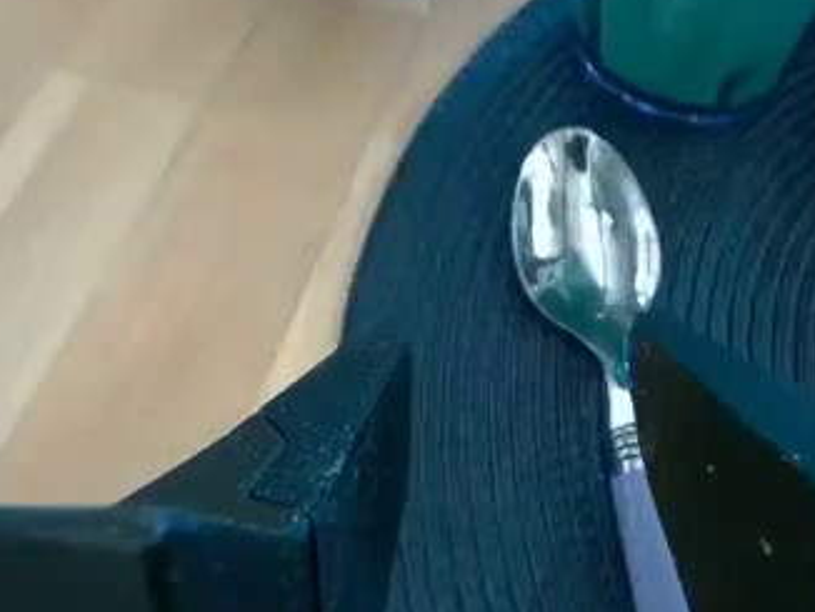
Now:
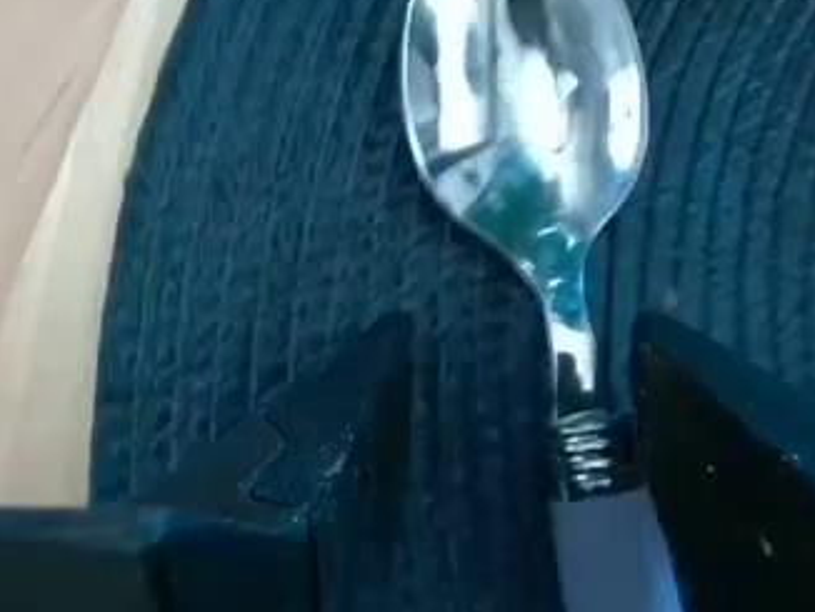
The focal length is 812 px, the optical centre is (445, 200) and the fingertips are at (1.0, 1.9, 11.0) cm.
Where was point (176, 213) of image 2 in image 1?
[372, 313]
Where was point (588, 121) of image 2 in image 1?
[624, 246]
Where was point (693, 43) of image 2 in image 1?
[690, 220]
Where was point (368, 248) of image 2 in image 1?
[491, 336]
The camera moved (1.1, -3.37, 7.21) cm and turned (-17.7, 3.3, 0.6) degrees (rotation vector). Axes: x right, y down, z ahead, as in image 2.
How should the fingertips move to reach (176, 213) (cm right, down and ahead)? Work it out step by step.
Same point in image 1: (372, 313)
Lens distortion: small
Without the rotation = (372, 313) rotated by (17.7, -3.3, -0.6) degrees = (324, 61)
Disparity in y = 61 − 213 = -152 px
Pixels from centre = 61 − 200 = -139 px
Depth = (focal length × move down − pixels from centre × move ahead) ÷ disparity = (812 × (-3.37) − (-139) × 7.21) ÷ (-152) = (-2736.44 − (-1002.19)) ÷ (-152) = -1734.25 ÷ (-152) = 11.4 cm
Right of the camera = (x − centre x) × depth ÷ focal length = (176 − 445) × 11.4 ÷ 812 = -3.8 cm
Down from the camera = (y − centre y) × depth ÷ focal length = (213 − 200) × 11.4 ÷ 812 = 0.2 cm
Offset = (right, down, depth) − fingertips = (-3.8, 0.2, 11.4) − (1.0, 1.9, 11.0) = (-4.8, -1.7, 0.4) cm
Between the fingers? maybe
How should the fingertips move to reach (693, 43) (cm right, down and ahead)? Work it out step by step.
Same point in image 1: (690, 220)
Lens distortion: small
Without the rotation = (690, 220) rotated by (17.7, -3.3, -0.6) degrees = (647, -38)
Disparity in y = -38 − 43 = -81 px
Pixels from centre = -38 − 200 = -238 px
Depth = (focal length × move down − pixels from centre × move ahead) ÷ disparity = (812 × (-3.37) − (-238) × 7.21) ÷ (-81) = (-2736.44 − (-1715.98)) ÷ (-81) = -1020.46 ÷ (-81) = 12.6 cm
Right of the camera = (x − centre x) × depth ÷ focal length = (693 − 445) × 12.6 ÷ 812 = 3.8 cm
Down from the camera = (y − centre y) × depth ÷ focal length = (43 − 200) × 12.6 ÷ 812 = -2.4 cm
Offset = (right, down, depth) − fingertips = (3.8, -2.4, 12.6) − (1.0, 1.9, 11.0) = (2.8, -4.3, 1.6) cm
Between the fingers? no
